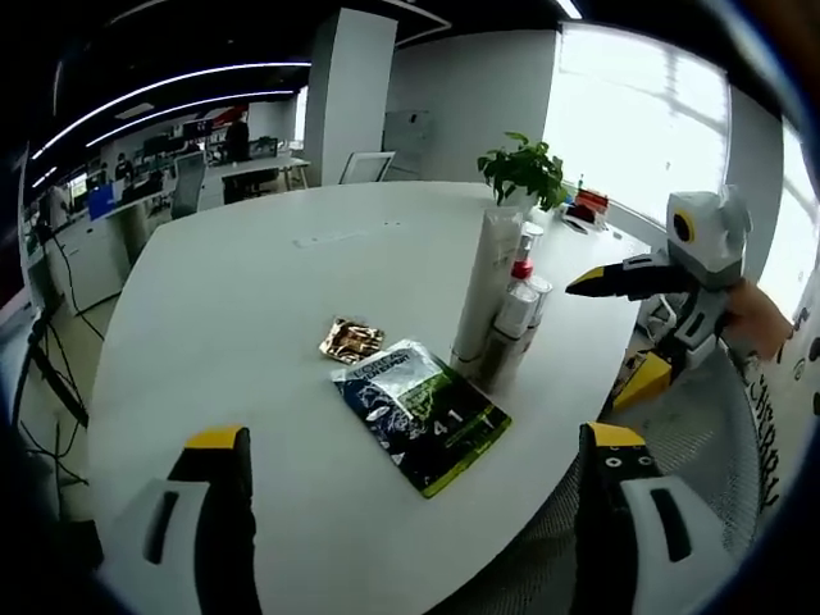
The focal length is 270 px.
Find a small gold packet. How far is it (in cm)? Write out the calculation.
Location: (351, 340)
Endpoints: (328, 335), (376, 351)
Size in the image = sqrt((376 - 328)^2 + (351 - 335)^2) = 51 px
Real size ≈ 6.2 cm
Distance = focal length * real size / size in the image = 270 * 6.2 / 51 = 32.8 cm
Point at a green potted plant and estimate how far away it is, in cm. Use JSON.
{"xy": [528, 169], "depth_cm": 87.4}
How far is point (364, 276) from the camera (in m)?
0.453
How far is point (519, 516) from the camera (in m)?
0.165
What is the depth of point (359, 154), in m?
1.088
